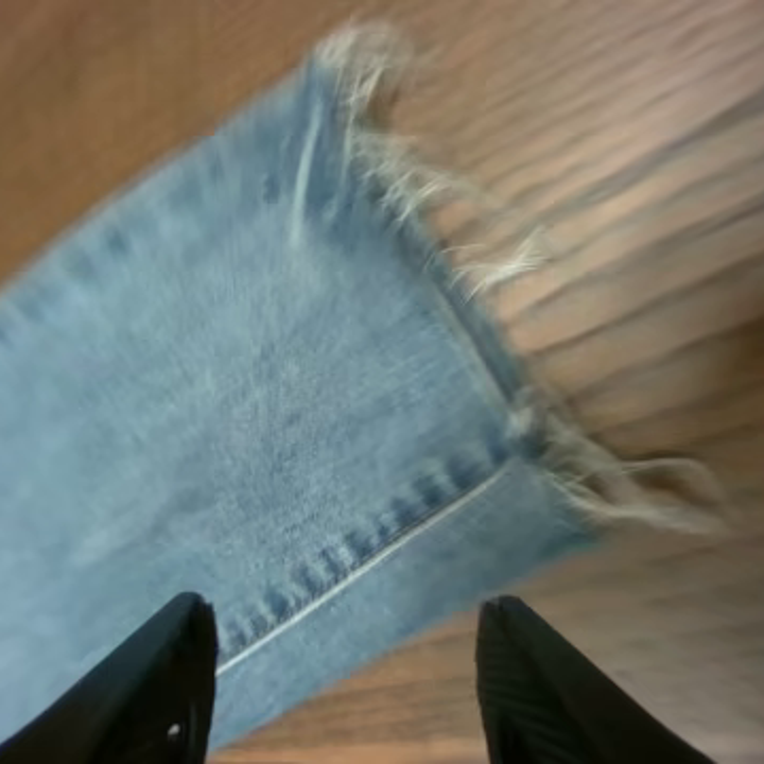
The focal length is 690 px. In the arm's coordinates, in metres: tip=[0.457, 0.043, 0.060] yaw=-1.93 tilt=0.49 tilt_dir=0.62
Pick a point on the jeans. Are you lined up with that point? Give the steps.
Jeans: pixel (215, 421)
Spot straight below the gripper: (471, 485)
Error right in the image ≈ -0.072 m
Error up in the image ≈ 0.008 m
Image right, in the arm's axes = (cos(yaw), sin(yaw)) = (cos(-1.93), sin(-1.93)) = (-0.352, -0.936)
Image up, in the arm's axes = (-sin(yaw), cos(yaw)) = (0.936, -0.352)
Move = error right × image right + error up × image up = -0.072 × (-0.352, -0.936) + 0.008 × (0.936, -0.352) = (0.033, 0.065) m
Target = tip + move = (0.457, 0.043) + (0.033, 0.065) = (0.490, 0.108) m
Length of the move = √(0.033² + 0.065²) = 0.073 m
Lined up (within 0.02 m)? 0.073 ≥ 0.02, so no
